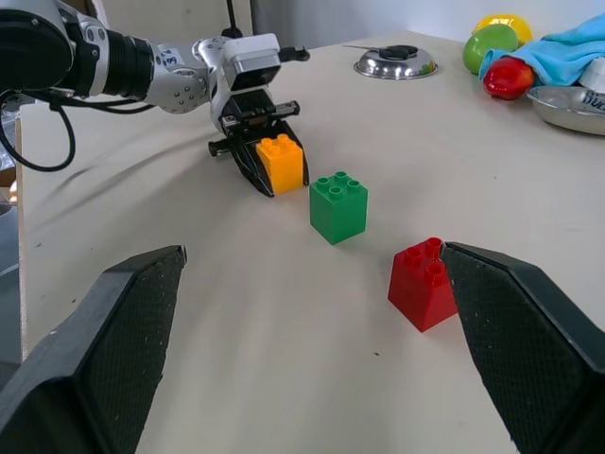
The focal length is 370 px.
How far away does point (525,50) sit from the point where this was shot? Answer in a sentence.
The estimated depth of point (525,50) from the camera is 0.51 meters.
How far away does point (24,226) sit from the point where this was shot? Answer in a sentence.
The estimated depth of point (24,226) from the camera is 0.34 meters.
How far away does point (126,48) sit from the point where this was shot? Answer in a sentence.
The estimated depth of point (126,48) from the camera is 0.34 meters.
How far away does point (422,200) sit from the point where this was shot? Answer in a sentence.
The estimated depth of point (422,200) from the camera is 0.33 meters.
How far away does point (340,359) sit from the point where this was shot? Answer in a sentence.
The estimated depth of point (340,359) from the camera is 0.21 meters.
How far away does point (191,311) sit from the point where this was shot? Answer in a sentence.
The estimated depth of point (191,311) from the camera is 0.25 meters.
